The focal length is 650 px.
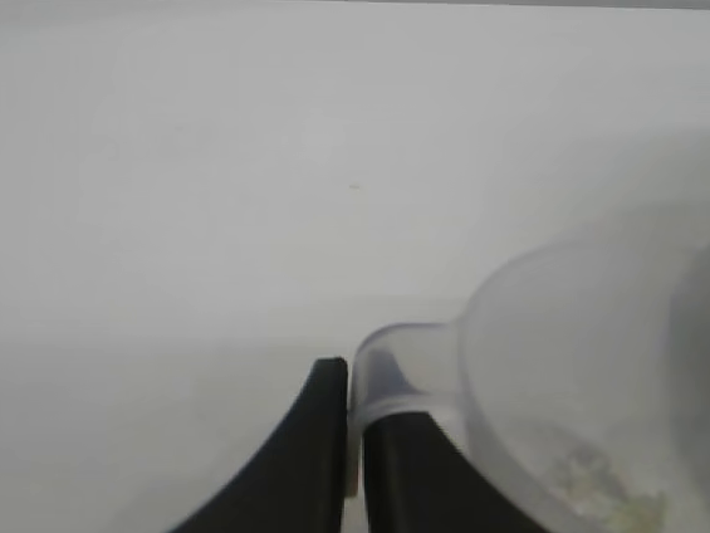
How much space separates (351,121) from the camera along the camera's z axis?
0.296m

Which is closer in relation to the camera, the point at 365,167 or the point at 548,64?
the point at 365,167

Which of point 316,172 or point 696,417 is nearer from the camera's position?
point 696,417

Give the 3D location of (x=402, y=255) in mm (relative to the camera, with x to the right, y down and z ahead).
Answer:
(17, -4, 234)

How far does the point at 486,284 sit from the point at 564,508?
0.079 metres

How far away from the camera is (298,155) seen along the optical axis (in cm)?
27.5

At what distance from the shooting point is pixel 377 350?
203mm

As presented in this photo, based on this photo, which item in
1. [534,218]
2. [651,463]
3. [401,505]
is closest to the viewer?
[401,505]

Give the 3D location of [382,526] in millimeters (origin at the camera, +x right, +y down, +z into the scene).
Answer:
(3, 30, 75)

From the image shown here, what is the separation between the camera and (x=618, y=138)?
29.4 centimetres

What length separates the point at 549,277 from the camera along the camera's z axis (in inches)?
9.01

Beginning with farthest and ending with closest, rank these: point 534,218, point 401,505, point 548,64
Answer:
point 548,64
point 534,218
point 401,505

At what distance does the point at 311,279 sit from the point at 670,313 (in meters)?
0.121

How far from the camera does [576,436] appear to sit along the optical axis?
186 mm

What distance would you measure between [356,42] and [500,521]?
31.9 cm

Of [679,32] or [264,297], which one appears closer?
[264,297]

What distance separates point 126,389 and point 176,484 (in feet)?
0.115

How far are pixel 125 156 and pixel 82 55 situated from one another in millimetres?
95

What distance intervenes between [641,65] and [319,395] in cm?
31.6

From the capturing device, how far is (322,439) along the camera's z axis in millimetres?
90

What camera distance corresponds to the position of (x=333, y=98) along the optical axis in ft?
1.016

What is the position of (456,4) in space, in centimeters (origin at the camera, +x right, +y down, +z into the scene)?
(6.2, -15.9, 39.4)

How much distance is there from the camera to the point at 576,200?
26.0 cm
